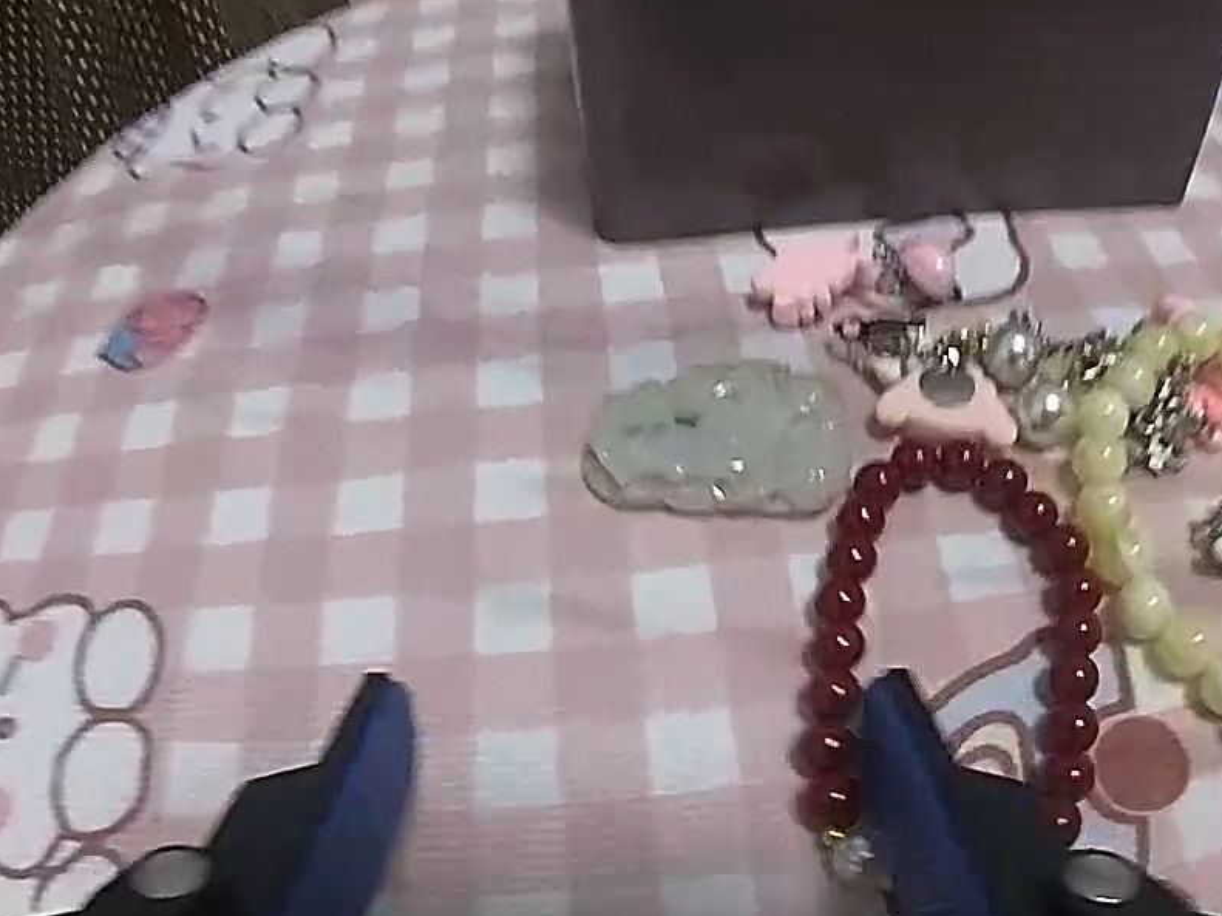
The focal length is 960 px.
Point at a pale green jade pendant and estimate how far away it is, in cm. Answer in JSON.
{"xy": [719, 445], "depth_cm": 15.6}
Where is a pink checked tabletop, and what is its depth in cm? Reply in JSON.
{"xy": [332, 499], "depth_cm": 15.9}
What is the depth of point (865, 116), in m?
0.18
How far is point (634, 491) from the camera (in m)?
0.15
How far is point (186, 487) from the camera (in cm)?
16.2
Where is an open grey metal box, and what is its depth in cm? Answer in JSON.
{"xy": [889, 113], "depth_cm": 17.7}
